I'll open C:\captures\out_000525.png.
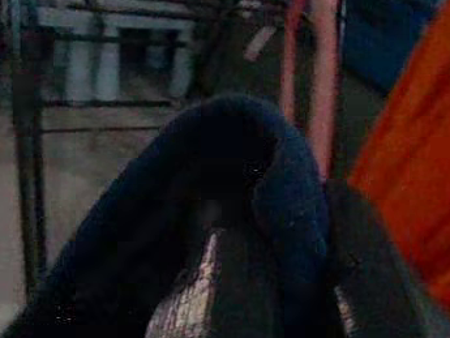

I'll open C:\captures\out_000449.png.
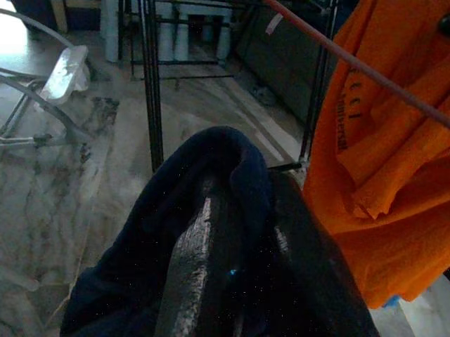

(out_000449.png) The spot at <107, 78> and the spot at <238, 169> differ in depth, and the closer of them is the spot at <238, 169>.
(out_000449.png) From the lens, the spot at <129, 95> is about 45.0 inches away.
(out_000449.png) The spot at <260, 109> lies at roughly 51.8 inches from the camera.
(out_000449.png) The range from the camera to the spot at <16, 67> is 42.8 inches.
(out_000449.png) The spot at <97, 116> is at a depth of 40.3 inches.
